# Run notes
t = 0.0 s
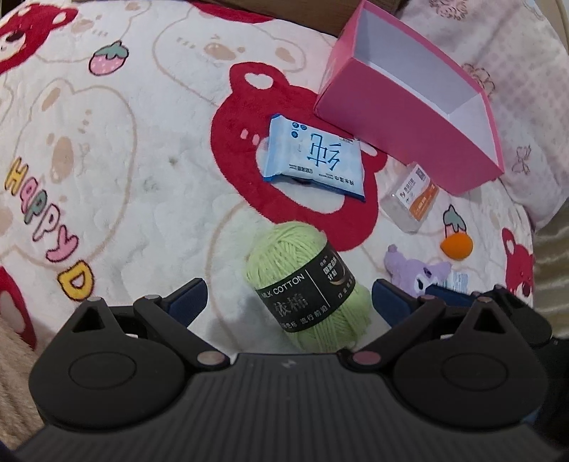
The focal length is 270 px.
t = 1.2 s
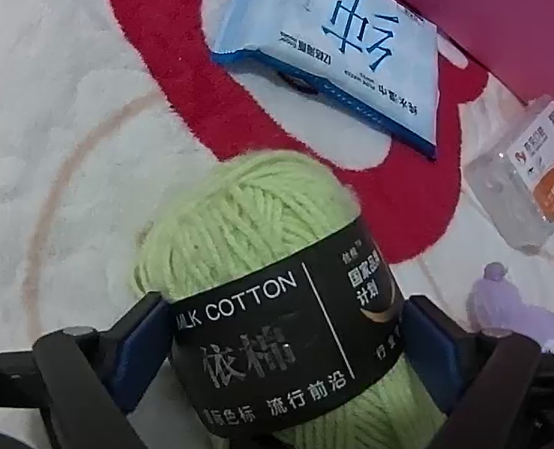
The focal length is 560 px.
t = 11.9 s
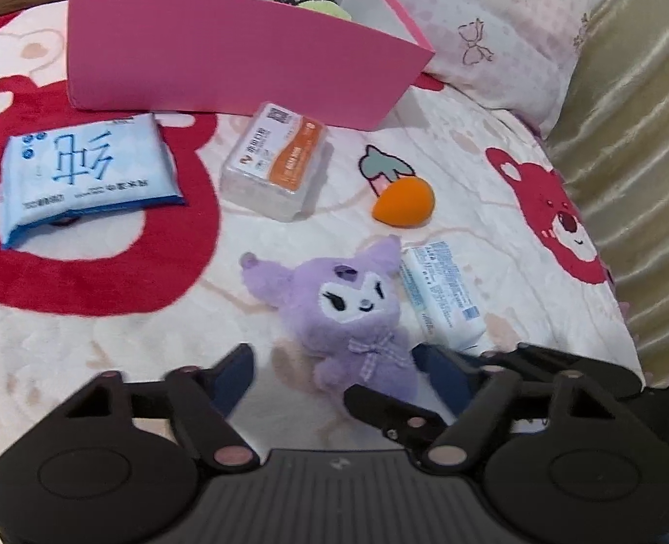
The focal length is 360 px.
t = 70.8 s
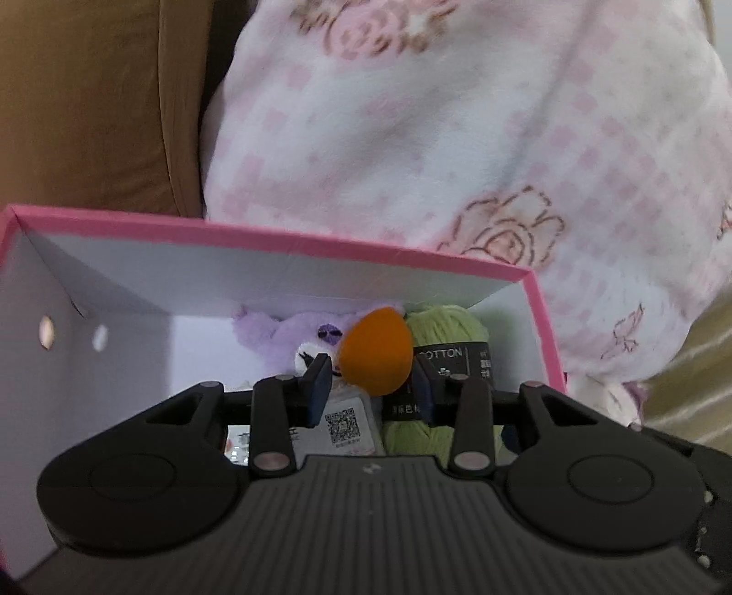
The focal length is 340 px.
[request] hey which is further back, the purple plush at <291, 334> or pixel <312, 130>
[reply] The purple plush at <291, 334>.
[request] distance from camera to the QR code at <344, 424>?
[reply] 0.153 meters.
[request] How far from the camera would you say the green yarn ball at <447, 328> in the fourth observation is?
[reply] 0.195 meters.
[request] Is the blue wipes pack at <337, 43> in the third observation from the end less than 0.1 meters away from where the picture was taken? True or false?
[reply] False.
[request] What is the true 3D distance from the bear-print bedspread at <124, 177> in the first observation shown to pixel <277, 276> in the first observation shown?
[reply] 0.173 meters.
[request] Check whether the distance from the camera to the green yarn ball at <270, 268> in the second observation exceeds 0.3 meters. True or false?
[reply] False.
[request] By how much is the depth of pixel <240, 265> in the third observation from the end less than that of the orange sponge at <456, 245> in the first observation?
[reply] 0.181 meters.
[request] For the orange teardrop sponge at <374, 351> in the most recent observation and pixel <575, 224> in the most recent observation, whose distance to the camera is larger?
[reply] Pixel <575, 224> in the most recent observation.
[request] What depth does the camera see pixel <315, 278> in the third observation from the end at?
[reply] 0.143 meters.
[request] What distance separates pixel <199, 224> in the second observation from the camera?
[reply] 0.152 meters.
